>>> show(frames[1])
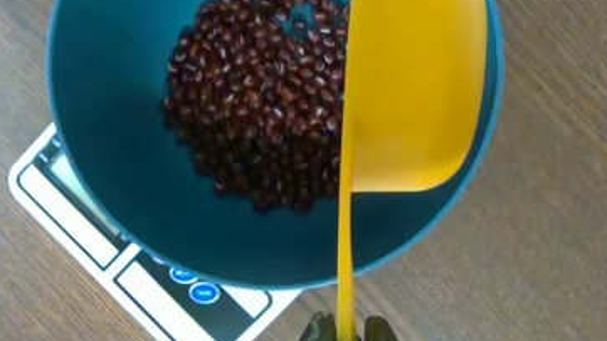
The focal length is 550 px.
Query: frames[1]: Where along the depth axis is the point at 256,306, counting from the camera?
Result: 11.3 inches
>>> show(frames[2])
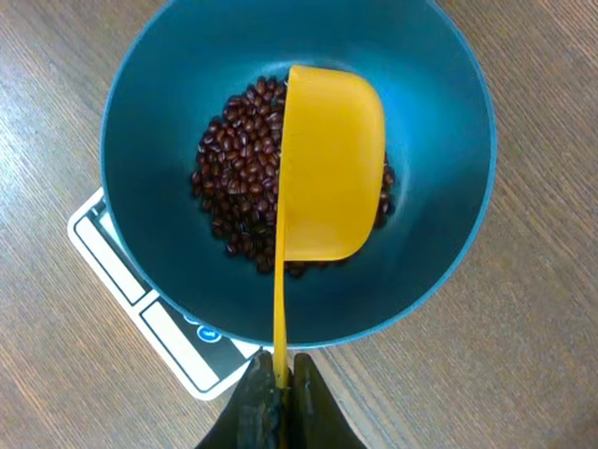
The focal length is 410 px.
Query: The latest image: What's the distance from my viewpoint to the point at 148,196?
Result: 7.7 inches
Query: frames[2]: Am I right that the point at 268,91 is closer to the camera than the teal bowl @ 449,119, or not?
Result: no
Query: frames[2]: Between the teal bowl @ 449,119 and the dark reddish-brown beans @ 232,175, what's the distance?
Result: 4.6 inches
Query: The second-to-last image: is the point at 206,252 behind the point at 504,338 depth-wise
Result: no
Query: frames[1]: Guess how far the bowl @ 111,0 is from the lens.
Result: 8.9 inches
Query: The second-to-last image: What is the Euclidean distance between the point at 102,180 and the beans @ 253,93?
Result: 3.1 inches
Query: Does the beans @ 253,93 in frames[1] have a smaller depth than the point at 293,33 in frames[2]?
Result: no
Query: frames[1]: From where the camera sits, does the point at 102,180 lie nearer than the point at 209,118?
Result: yes
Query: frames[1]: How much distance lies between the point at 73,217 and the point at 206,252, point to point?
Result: 4.5 inches
